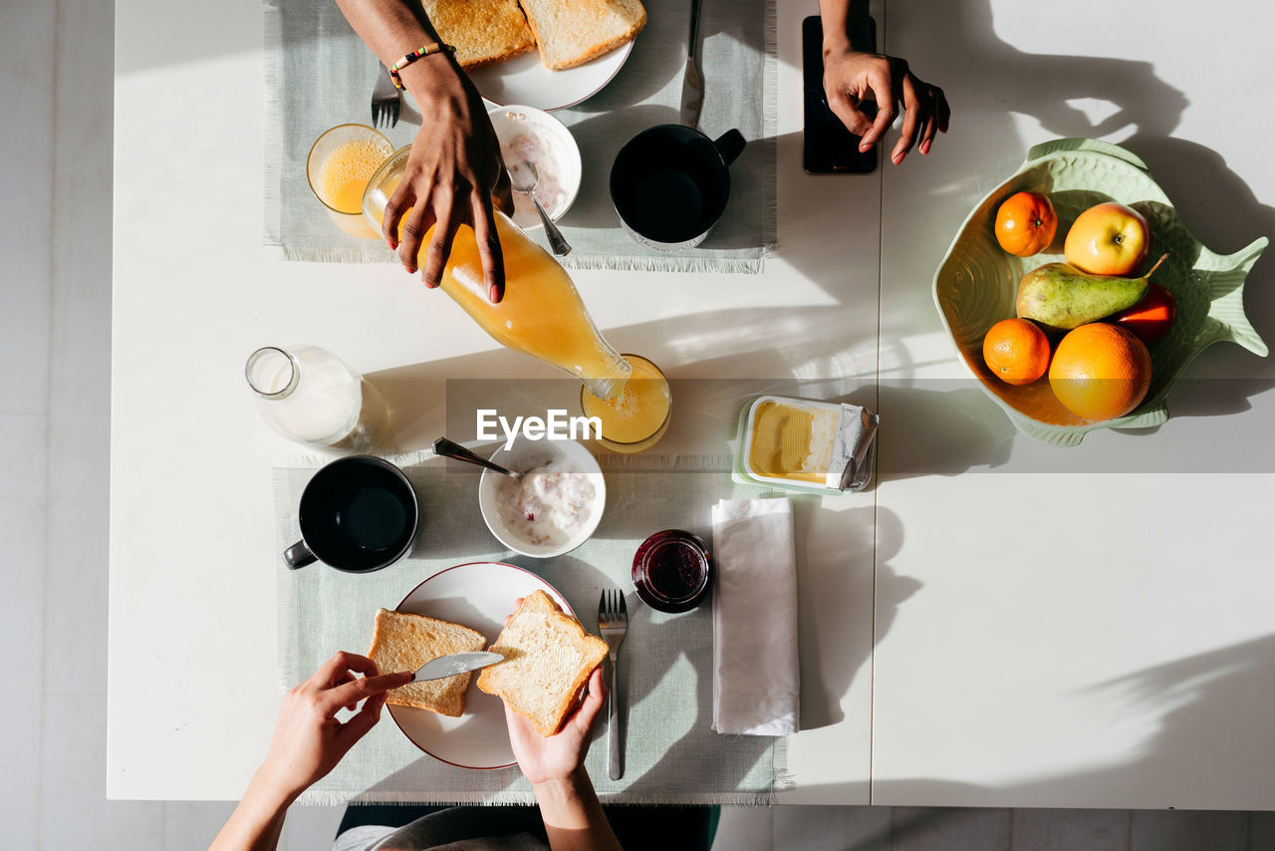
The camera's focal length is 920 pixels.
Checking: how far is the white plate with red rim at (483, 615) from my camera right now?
~883 millimeters
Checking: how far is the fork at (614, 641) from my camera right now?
~888 millimeters
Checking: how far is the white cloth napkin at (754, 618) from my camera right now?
~883 millimeters
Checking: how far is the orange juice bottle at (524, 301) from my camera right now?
~767 millimeters
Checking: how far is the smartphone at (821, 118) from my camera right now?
~903 millimeters
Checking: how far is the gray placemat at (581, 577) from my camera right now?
~901 millimeters
